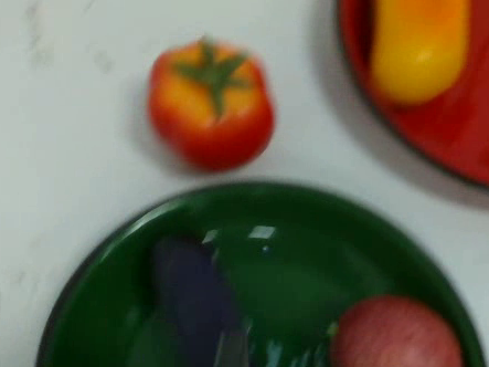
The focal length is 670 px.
the tomato physical width = 6.5 centimeters
Distance (the tomato at x=210, y=102, the eggplant at x=195, y=299) = 10.8 centimeters
distance camera to the tomato = 35.6 centimeters
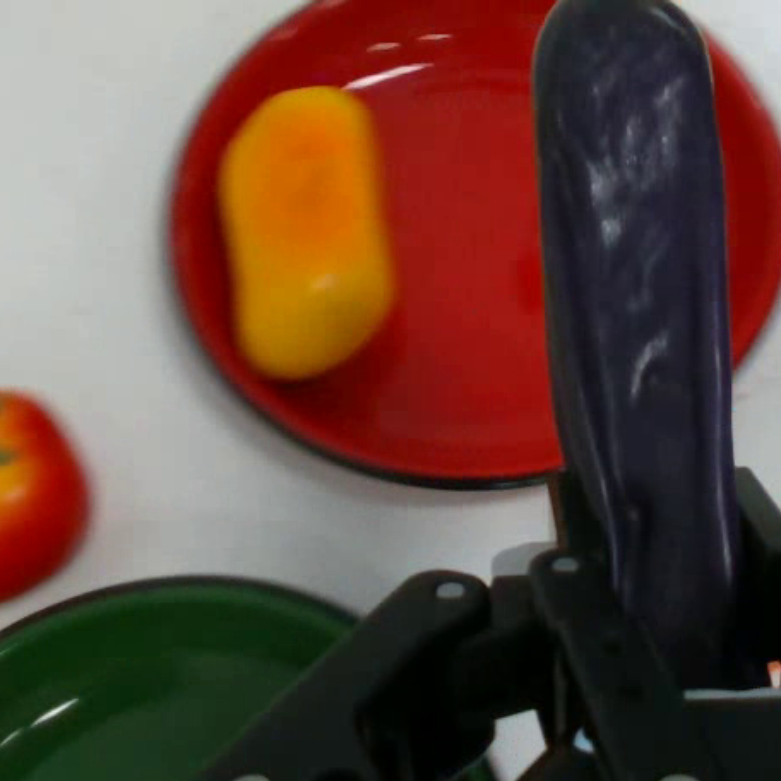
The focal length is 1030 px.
the yellow-orange mango physical width = 6.3 centimeters
Distance (the yellow-orange mango at x=302, y=232, the red plate at x=458, y=403) = 8.7 centimeters
distance camera to the green plate at x=62, y=704 = 34.8 centimeters
